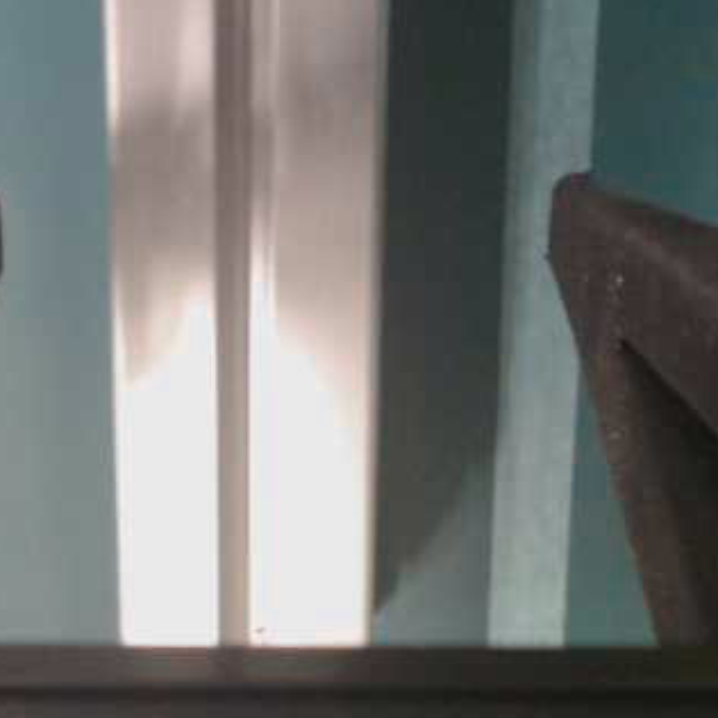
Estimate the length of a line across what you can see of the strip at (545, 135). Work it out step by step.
True span ≈ 1.1 cm
Opposite edges: (509, 134), (590, 137)
Span in the image = √((590 - 509)² + (137 - 134)²) = 81 px
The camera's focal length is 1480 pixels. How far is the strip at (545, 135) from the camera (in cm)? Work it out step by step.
Depth = focal length × true span / span in the image = 1480 × 1.1 / 81 = 20.1 cm
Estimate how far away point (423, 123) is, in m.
0.20
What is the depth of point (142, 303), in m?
0.15
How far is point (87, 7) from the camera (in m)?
0.20
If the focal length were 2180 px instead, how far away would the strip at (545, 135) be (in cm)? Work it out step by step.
Depth = focal length × true span / span in the image = 2180 × 1.1 / 81 = 29.6 cm
